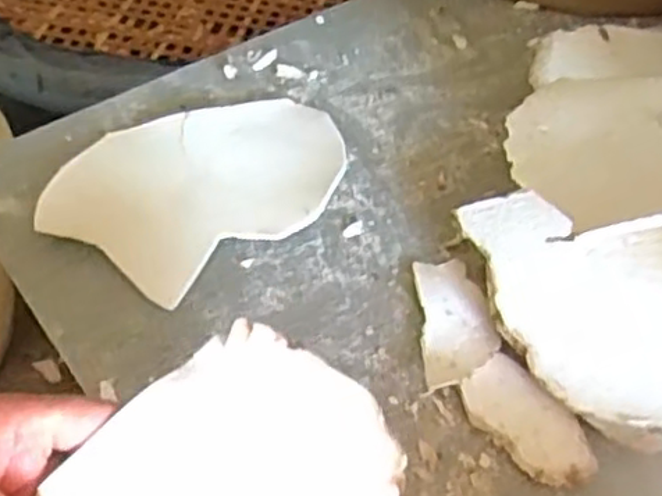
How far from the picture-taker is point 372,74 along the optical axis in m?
0.579

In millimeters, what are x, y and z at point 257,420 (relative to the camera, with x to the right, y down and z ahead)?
(-28, 67, 328)

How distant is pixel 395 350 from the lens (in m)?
0.439

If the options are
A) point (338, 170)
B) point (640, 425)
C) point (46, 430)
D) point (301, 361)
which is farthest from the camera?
point (338, 170)

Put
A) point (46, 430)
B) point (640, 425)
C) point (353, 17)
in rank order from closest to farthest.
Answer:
point (46, 430) → point (640, 425) → point (353, 17)

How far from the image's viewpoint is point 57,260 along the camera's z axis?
0.472 metres

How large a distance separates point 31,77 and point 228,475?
784mm

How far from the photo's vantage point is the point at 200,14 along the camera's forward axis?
41.71 inches

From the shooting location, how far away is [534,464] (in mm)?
396

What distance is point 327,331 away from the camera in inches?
17.56

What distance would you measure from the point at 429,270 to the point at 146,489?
214 millimetres

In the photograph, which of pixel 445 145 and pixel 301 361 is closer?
pixel 301 361

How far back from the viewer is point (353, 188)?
0.508m

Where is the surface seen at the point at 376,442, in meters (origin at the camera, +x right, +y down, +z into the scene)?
(0.017, 0.075, 0.326)

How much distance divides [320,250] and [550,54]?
182 mm

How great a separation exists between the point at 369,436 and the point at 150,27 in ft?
2.724

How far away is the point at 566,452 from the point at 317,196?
0.629ft

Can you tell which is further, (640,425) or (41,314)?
(41,314)

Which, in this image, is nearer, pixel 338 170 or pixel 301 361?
pixel 301 361

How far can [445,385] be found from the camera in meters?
0.421

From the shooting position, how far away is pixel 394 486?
32.1 centimetres

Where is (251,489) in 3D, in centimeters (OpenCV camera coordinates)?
(-3.0, 9.1, 31.7)

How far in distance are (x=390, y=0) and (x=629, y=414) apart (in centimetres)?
36.4
